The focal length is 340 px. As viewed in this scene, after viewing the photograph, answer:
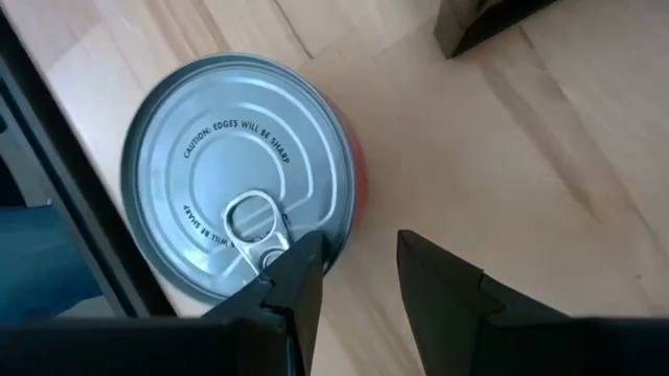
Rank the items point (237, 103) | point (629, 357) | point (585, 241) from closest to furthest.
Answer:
point (629, 357)
point (237, 103)
point (585, 241)

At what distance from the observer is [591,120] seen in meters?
0.117

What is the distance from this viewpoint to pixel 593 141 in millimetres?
118

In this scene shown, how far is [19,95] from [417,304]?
0.214 metres

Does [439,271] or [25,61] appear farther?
[25,61]

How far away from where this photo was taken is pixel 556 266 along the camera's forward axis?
12.6 centimetres

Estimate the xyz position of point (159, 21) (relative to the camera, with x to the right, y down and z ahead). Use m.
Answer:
(-0.080, -0.076, 0.154)

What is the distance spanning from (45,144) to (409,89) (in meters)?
0.180

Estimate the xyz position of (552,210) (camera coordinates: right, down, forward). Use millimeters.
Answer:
(79, 8, 124)

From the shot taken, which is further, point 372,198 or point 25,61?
point 25,61

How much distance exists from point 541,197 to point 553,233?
14 millimetres

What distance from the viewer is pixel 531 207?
0.412 feet

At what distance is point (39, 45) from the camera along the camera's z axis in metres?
0.173

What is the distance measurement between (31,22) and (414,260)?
219mm

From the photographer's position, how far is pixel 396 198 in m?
0.138

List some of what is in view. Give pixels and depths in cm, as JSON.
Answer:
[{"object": "loose tin", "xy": [225, 157], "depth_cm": 10.5}]

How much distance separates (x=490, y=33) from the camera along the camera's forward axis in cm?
12.0

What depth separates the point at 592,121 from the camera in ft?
0.384
